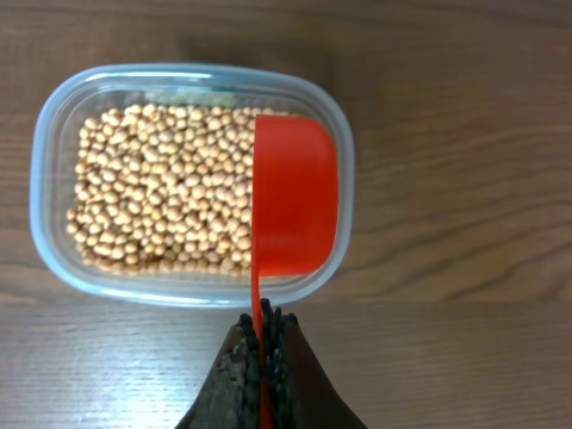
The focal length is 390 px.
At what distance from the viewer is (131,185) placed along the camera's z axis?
0.673 ft

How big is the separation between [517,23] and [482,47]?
0.031 meters

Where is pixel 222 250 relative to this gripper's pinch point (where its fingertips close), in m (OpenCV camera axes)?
(-0.027, -0.014, 0.117)

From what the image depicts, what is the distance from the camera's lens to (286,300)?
0.201 meters

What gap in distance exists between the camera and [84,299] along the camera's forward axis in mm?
252

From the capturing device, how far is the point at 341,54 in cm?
26.8

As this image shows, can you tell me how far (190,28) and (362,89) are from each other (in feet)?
0.410

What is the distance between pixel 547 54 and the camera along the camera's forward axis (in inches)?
11.28

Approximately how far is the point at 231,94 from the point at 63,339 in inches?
7.84

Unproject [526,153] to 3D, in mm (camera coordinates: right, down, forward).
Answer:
(169, -43, 286)

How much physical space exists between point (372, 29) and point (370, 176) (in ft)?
0.334

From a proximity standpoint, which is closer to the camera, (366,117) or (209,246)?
(209,246)

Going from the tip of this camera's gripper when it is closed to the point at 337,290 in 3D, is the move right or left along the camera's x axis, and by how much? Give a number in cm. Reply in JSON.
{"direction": "right", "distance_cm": 4.4}

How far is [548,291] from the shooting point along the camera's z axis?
0.954 feet

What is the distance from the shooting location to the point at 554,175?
28.9 cm

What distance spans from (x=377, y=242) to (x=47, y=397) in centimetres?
25.1

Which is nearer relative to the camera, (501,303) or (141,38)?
(141,38)

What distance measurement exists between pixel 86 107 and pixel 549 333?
33.8 centimetres

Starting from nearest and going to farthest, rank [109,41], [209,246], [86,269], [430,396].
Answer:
[86,269] → [209,246] → [109,41] → [430,396]

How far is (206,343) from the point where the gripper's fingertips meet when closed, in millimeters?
183

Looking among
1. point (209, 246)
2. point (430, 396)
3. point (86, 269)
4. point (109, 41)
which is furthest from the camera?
point (430, 396)

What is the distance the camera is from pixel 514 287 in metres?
0.287

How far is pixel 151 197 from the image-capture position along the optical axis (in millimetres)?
203

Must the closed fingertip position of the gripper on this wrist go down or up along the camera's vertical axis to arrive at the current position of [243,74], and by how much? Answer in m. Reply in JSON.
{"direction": "up", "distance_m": 0.104}

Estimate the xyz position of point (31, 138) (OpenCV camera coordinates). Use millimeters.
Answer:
(-171, -51, 245)

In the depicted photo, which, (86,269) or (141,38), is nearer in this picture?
(86,269)

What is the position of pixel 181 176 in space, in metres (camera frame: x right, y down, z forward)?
(-0.057, -0.021, 0.208)
